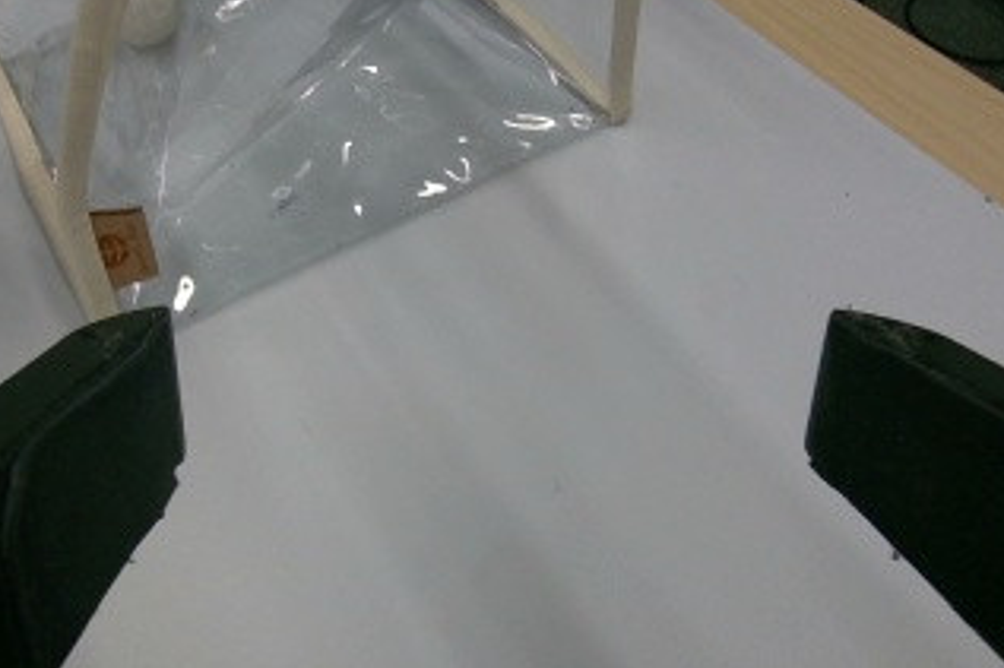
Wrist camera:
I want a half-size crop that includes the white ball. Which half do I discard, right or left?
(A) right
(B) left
(A) right
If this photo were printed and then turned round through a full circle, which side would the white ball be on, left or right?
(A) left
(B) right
(A) left
